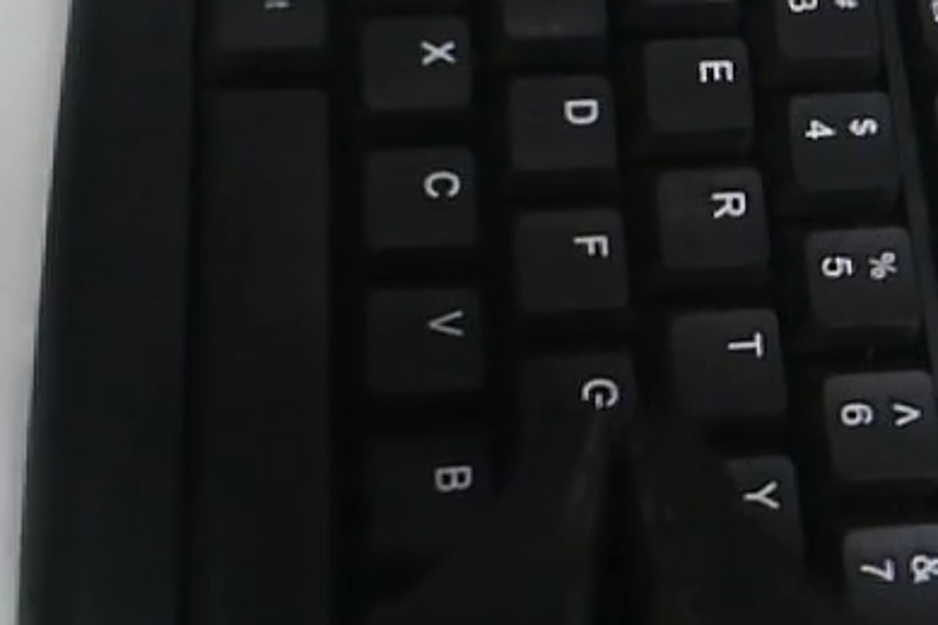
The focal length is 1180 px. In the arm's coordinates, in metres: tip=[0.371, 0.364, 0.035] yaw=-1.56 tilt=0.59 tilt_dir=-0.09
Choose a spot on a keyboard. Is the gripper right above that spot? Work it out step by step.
Keyboard: pixel (550, 49)
Where the gripper would land: (595, 540)
Error right in the picture ≈ -0.006 m
Error up in the picture ≈ 0.064 m
Picture right, in the arm's axes = (cos(yaw), sin(yaw)) = (cos(-1.56), sin(-1.56)) = (0.011, -1.000)
Picture up, in the arm's axes = (-sin(yaw), cos(yaw)) = (1.000, 0.011)
Move = error right × picture right + error up × picture up = -0.006 × (0.011, -1.000) + 0.064 × (1.000, 0.011) = (0.064, 0.007) m
Goal = tip + move = (0.371, 0.364) + (0.064, 0.007) = (0.435, 0.371) m
Length of the move = √(0.064² + 0.007²) = 0.064 m
Lined up (within 0.02 m)? 0.064 ≥ 0.02, so no
